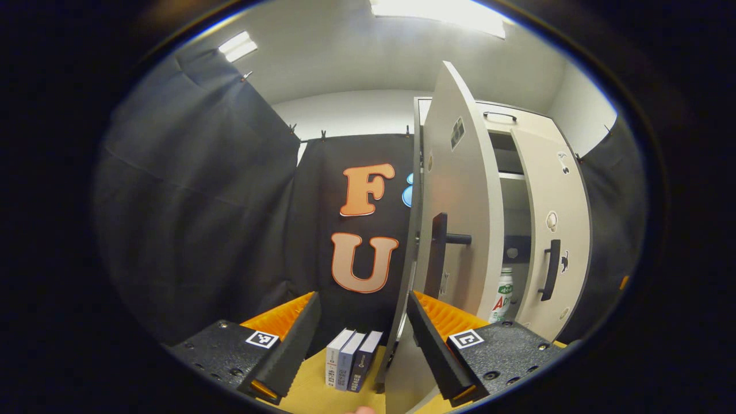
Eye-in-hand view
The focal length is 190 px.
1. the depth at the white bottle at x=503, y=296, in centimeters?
~32.4 centimeters.
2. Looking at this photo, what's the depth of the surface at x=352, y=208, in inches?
~37.2 inches.
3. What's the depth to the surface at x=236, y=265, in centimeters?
~55.6 centimeters.
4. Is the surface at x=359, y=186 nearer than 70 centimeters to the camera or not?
No.
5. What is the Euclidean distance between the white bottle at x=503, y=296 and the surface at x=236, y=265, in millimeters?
~896 millimeters.
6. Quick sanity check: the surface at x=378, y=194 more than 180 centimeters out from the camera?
No.
